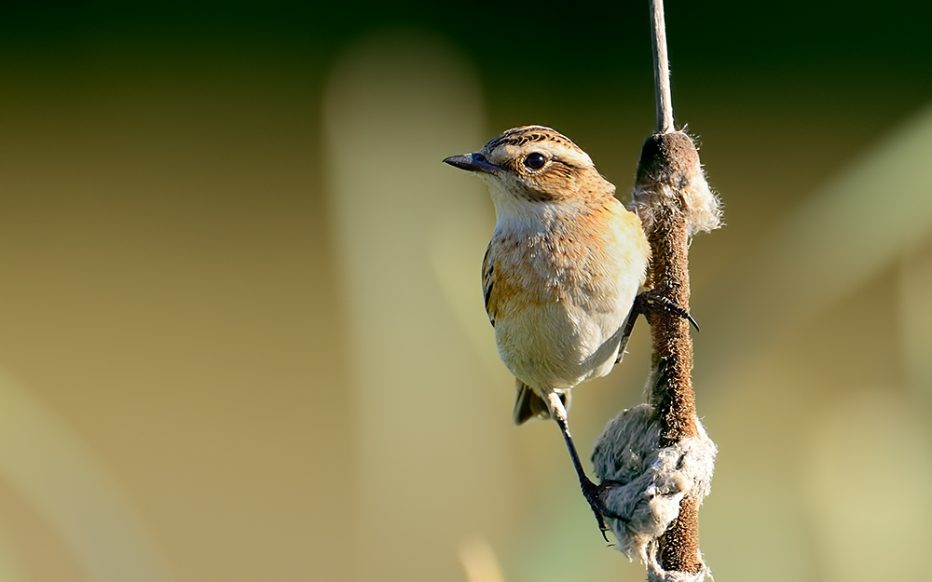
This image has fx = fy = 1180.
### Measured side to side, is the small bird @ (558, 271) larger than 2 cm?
yes

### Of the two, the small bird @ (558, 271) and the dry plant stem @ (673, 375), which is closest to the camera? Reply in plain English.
The small bird @ (558, 271) and the dry plant stem @ (673, 375) differ in depth, and the closer of them is the dry plant stem.

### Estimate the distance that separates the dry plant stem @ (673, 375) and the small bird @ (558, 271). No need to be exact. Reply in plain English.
The small bird @ (558, 271) lies at a distance from the dry plant stem @ (673, 375) of about 0.05 m.

